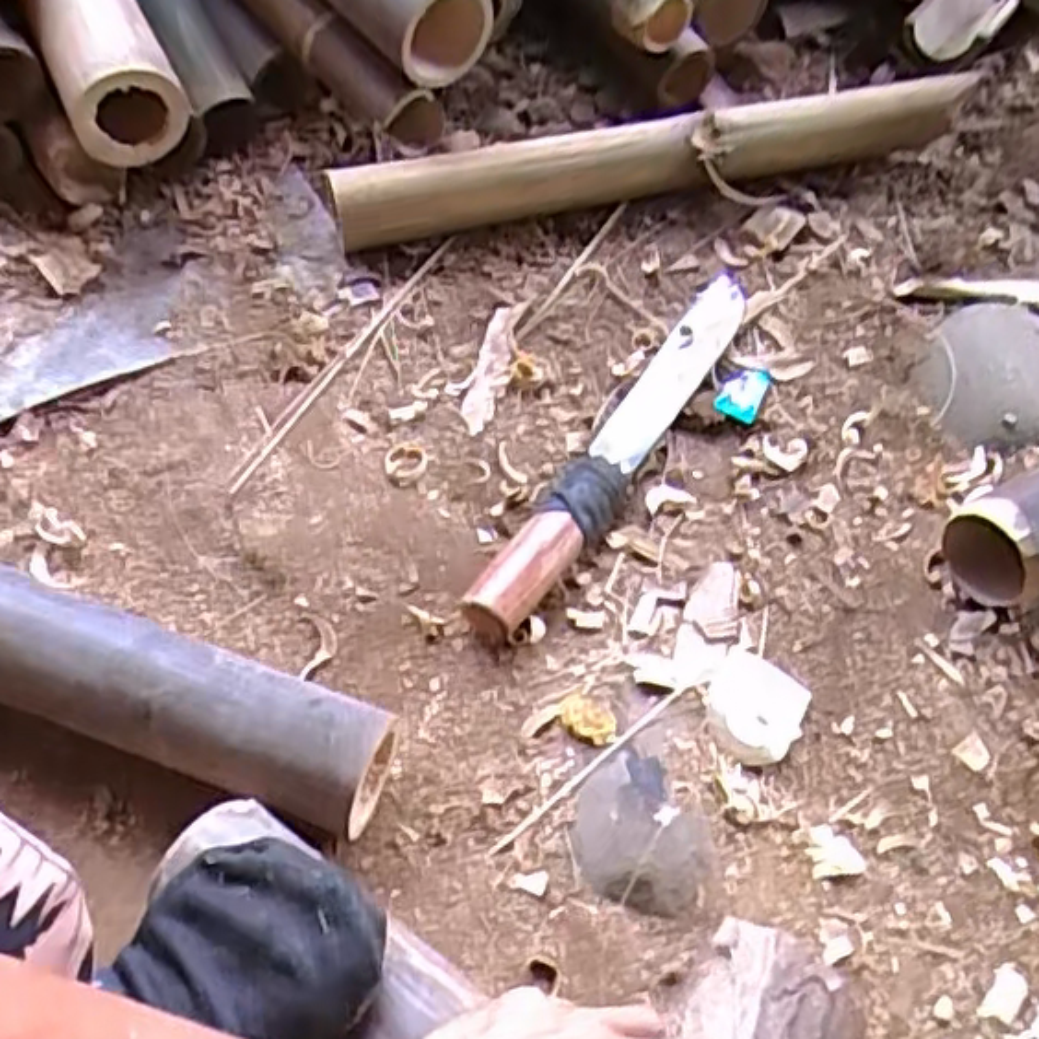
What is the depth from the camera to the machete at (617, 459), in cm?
69.1
